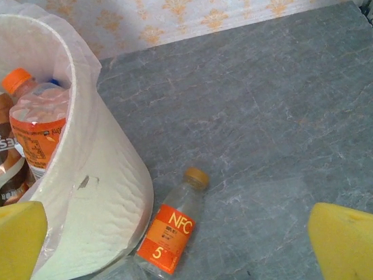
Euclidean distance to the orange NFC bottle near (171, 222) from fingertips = 29.9 cm
